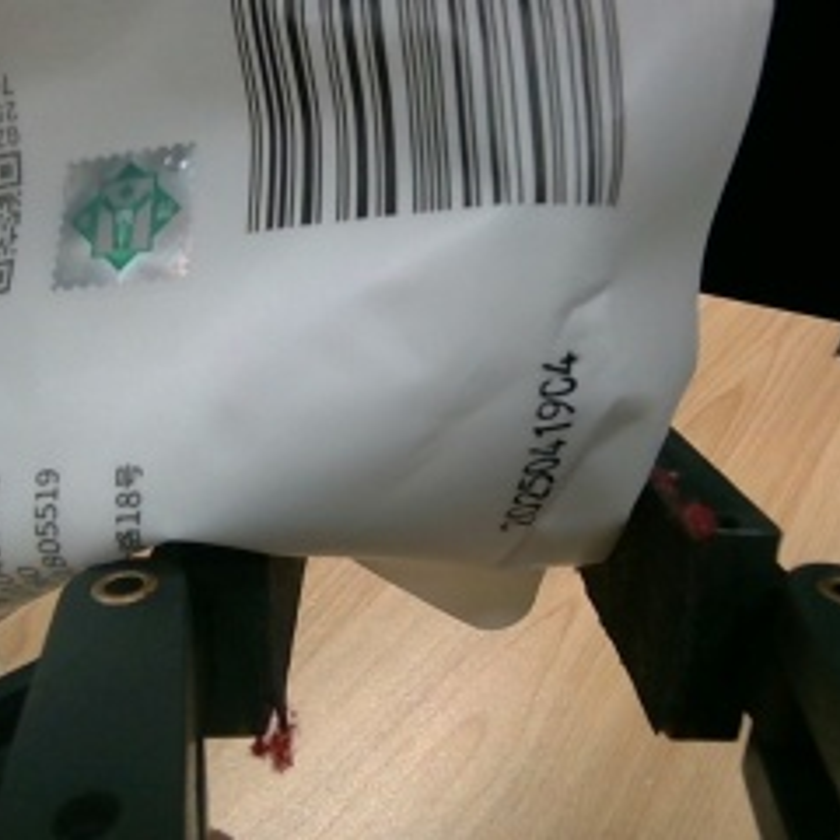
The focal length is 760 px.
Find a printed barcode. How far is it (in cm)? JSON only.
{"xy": [435, 103], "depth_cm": 5.6}
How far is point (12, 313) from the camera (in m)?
0.063
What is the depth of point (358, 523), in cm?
6.6
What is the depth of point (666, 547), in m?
0.074
